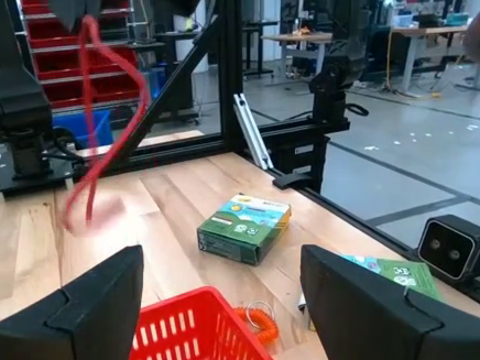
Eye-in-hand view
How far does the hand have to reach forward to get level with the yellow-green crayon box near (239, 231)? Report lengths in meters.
0.250
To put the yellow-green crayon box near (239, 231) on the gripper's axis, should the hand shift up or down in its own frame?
down
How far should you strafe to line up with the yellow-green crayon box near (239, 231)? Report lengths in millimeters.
right: 39
